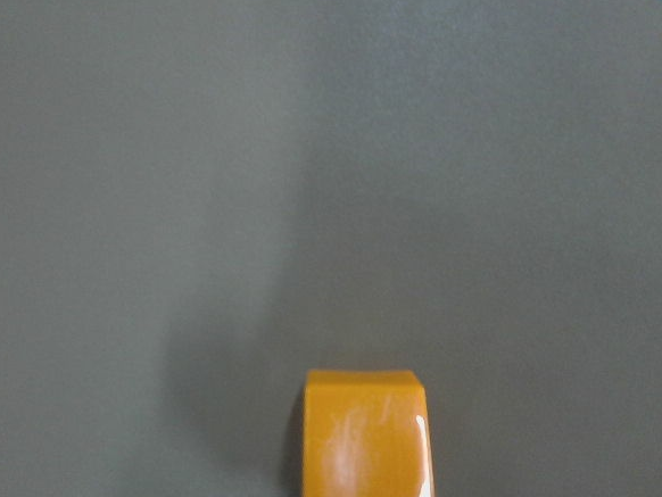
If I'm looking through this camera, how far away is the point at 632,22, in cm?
17 cm
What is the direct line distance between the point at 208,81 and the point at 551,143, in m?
0.11 m
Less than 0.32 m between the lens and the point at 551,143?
yes
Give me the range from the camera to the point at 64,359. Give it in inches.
7 in
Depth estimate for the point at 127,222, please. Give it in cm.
17 cm
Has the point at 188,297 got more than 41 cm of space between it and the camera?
no
